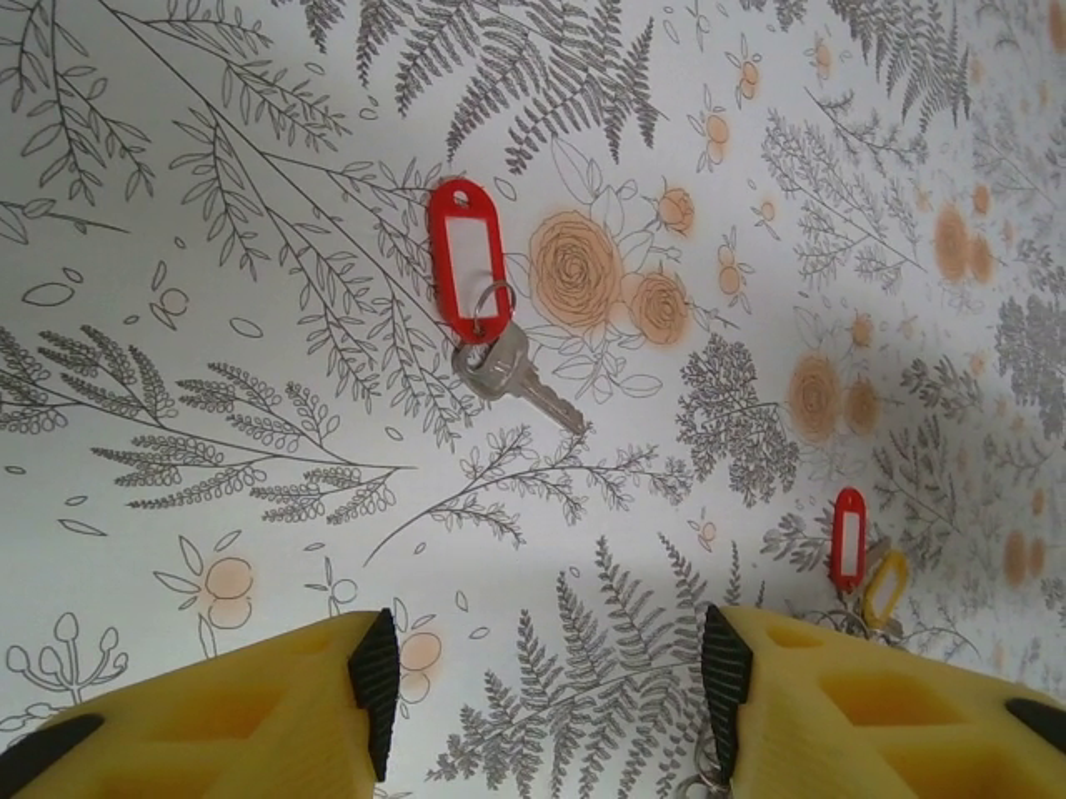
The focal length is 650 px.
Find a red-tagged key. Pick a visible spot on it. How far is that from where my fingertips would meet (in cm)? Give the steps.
Where the fingertips would meet: at (551, 637), depth ≈ 9.4 cm
Red-tagged key: at (463, 225), depth ≈ 19.2 cm
Ahead = object depth − fingertip depth = 19.2 − 9.4 = 9.8 cm
Right of the fingertips ≈ -2.4 cm
Down from the fingertips ≈ -8.6 cm
Total distance = √(ahead² + right² + down²) = √(9.8² + (-2.4)² + (-8.6)²) = 13.3 cm
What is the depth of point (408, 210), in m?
0.185
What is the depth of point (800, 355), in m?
0.294
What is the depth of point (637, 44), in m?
0.238
